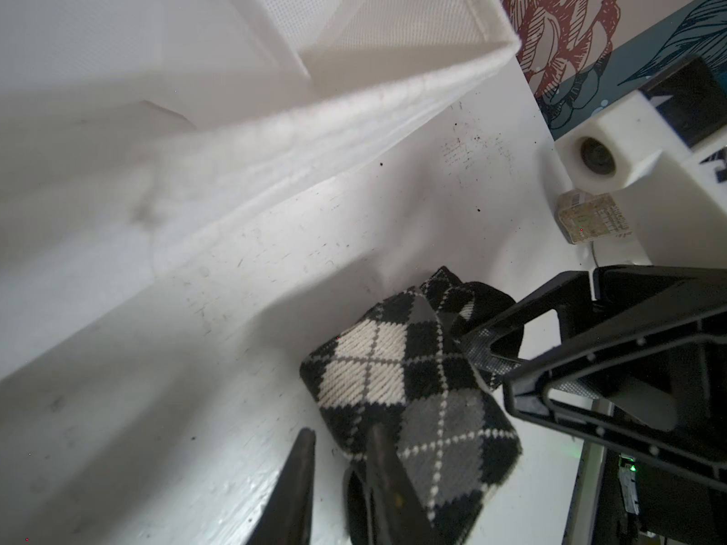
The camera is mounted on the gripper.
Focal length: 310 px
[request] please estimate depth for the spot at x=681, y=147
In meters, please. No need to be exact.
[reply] Depth: 0.13 m.
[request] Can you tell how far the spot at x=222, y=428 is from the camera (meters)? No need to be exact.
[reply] That's 0.12 m.
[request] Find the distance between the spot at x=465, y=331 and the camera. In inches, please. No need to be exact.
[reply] Estimated at 7 in.
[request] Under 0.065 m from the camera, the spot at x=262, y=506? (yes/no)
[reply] no
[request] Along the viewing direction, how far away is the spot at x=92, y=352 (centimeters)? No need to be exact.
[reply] The camera is 10 cm from the spot at x=92, y=352.
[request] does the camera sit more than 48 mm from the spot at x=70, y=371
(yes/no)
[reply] yes
